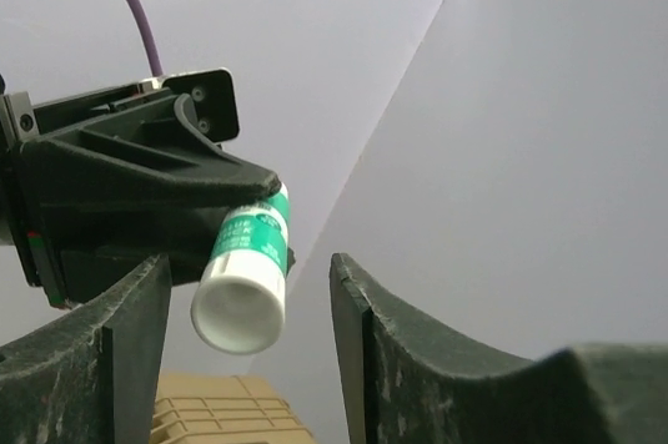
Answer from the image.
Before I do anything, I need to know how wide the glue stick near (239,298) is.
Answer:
1.8 cm
